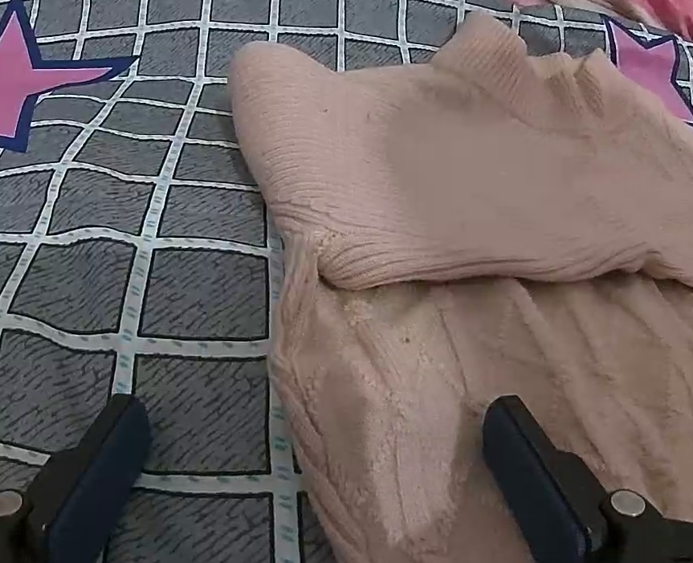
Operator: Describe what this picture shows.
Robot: A pale pink ribbed knit garment, partly folded over, lies on a dark grey checked cloth with pink stars, with two dark gripper fingers at the bottom of the view.
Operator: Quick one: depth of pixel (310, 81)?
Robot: Its depth is about 19.6 cm.
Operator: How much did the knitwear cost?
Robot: Can't tell from the photo.
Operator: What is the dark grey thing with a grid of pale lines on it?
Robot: It is a patterned cloth, like a bedspread, spread out under the other item.
